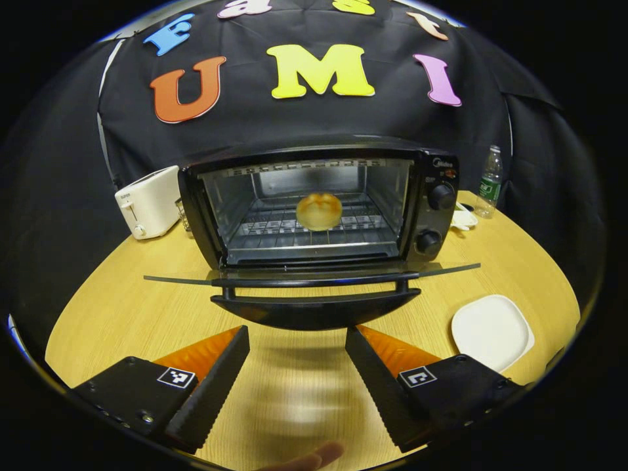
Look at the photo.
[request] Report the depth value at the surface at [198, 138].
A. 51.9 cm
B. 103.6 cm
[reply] A.
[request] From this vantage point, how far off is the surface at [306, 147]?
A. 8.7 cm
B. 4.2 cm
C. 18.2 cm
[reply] C.
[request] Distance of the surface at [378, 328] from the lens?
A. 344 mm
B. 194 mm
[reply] B.
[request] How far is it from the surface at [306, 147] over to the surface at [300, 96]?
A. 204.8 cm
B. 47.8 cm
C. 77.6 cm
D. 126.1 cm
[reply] B.
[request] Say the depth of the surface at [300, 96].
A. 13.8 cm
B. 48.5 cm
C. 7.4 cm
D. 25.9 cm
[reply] B.
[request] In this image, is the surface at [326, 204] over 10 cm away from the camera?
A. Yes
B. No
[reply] A.
